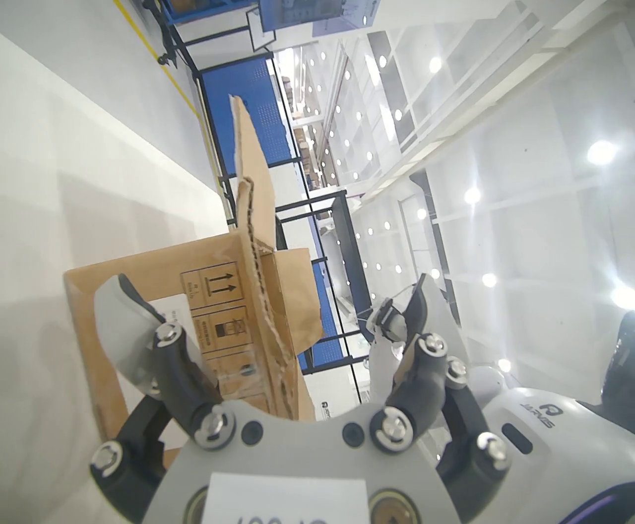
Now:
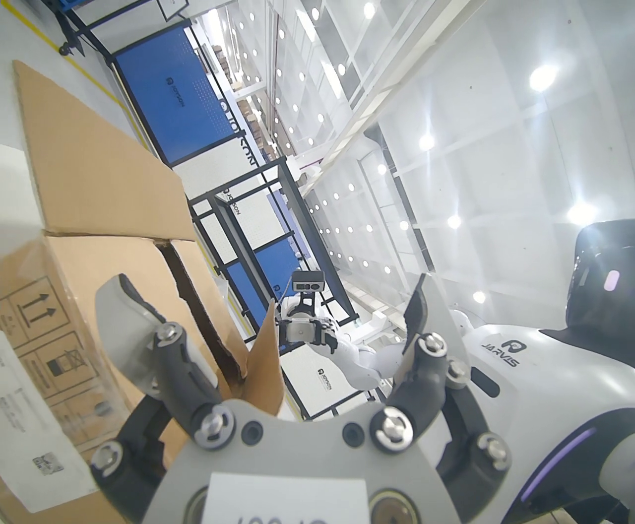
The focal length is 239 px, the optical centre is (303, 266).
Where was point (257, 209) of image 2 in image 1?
[298, 230]
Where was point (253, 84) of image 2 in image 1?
[311, 116]
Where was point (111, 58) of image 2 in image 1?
[198, 74]
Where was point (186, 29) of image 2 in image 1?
[268, 60]
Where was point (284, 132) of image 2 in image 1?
[332, 163]
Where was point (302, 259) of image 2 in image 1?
[330, 286]
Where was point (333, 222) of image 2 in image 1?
[363, 256]
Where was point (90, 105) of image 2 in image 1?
[172, 111]
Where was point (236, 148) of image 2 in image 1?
[290, 171]
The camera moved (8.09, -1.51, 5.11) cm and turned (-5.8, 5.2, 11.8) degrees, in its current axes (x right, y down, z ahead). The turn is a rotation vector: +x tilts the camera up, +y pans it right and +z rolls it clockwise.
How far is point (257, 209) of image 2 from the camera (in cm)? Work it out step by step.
Same point in image 1: (298, 230)
Lens distortion: small
With the camera's turn undone = (298, 230) rotated by (5.8, -5.2, -11.8) degrees = (266, 209)
Disparity in x = 266 − 257 = 9 px, too small to triangulate
Depth by eye ≈ 303.7 cm
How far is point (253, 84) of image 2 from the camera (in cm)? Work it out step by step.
Same point in image 1: (311, 116)
Lens distortion: small
With the camera's turn undone = (311, 116) rotated by (5.8, -5.2, -11.8) degrees = (253, 83)
Disparity in y = 83 − 84 = -1 px, too small to triangulate
Depth by eye ≈ 535.9 cm
